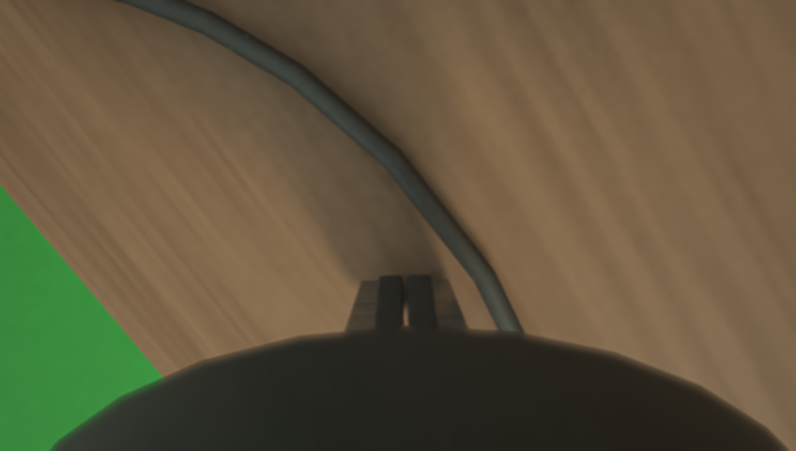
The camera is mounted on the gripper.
Is the fingertip distance to the spot at pixel (297, 281) shorter than 1.5 centimetres? Yes or no?
no
How much does the wrist need to advance for the fingertips to be even with the spot at pixel (45, 75)?
~3.1 centimetres
Is the spot at pixel (45, 75) to your left, gripper-wise? Yes or no?
yes
What three-part shift, in the hand's frame, reaches the spot at pixel (236, 256)?
4.8 centimetres to the left; 0.5 centimetres up; 1.6 centimetres forward
In the wrist cam, what up/down offset separates the end effector's pointing axis from the spot at pixel (45, 75)?
5.2 centimetres up
